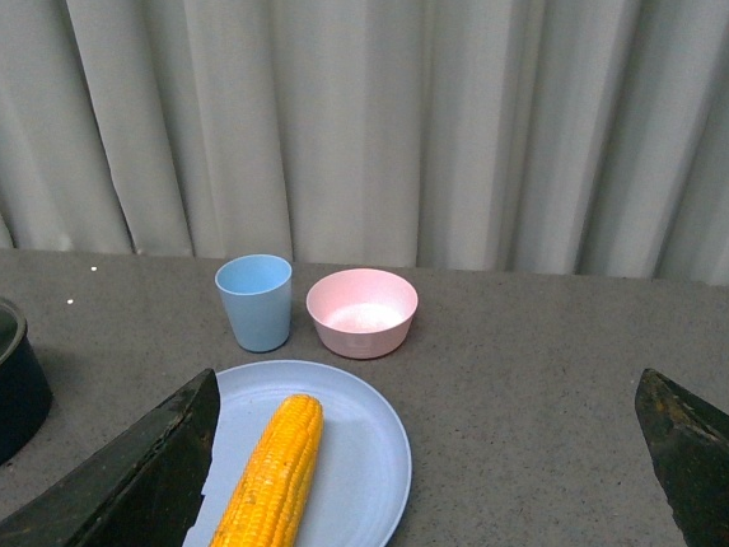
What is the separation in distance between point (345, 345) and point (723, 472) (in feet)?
1.482

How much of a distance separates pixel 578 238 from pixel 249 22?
1.569ft

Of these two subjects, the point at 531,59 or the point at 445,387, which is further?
the point at 531,59

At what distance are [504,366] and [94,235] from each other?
0.586m

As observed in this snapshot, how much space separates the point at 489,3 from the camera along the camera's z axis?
1.706 feet

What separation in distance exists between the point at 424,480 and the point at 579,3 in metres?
0.506

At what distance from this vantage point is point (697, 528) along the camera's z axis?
3.13 inches

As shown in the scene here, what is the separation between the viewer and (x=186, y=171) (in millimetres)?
670

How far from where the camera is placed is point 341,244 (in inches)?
27.34

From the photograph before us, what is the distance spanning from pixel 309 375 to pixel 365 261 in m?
0.252

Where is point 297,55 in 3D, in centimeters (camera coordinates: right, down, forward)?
(-7.6, -24.7, 57.1)

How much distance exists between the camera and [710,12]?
1.649 ft

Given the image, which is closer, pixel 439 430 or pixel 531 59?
pixel 439 430

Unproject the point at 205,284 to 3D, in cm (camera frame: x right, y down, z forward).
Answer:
(-20.5, 1.4, 65.9)

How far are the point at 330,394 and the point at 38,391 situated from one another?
0.864 feet

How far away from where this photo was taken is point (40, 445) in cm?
44.5

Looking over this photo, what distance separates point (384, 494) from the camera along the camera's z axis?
383 millimetres

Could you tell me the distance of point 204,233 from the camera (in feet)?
2.350

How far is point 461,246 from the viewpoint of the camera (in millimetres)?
681

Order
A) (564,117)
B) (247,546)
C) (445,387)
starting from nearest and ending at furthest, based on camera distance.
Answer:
(247,546) → (445,387) → (564,117)

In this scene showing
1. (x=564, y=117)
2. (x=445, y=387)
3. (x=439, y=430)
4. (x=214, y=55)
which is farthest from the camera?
(x=564, y=117)

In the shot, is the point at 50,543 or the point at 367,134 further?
the point at 367,134

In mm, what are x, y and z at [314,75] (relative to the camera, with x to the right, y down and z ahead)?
(-56, -226, 575)
